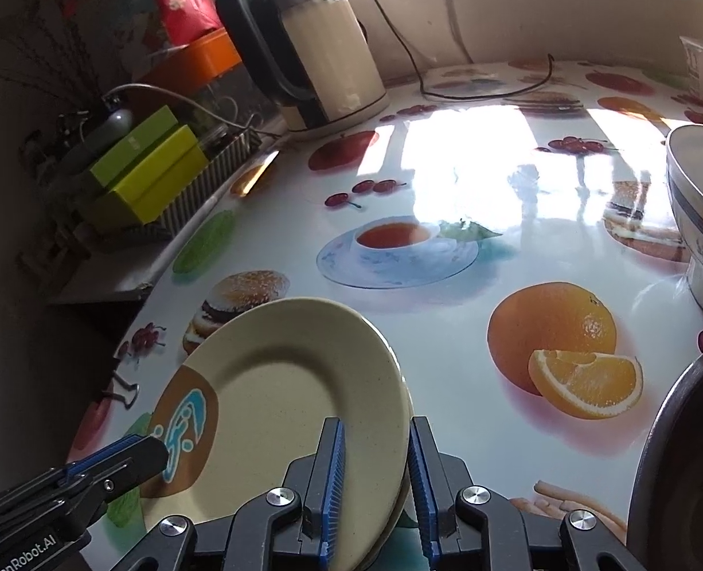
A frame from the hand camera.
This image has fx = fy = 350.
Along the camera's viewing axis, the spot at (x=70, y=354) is 790 mm out.
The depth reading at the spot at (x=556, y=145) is 244 mm.
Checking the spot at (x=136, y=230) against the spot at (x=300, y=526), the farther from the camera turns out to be the spot at (x=136, y=230).
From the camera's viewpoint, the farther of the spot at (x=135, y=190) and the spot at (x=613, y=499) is the spot at (x=135, y=190).
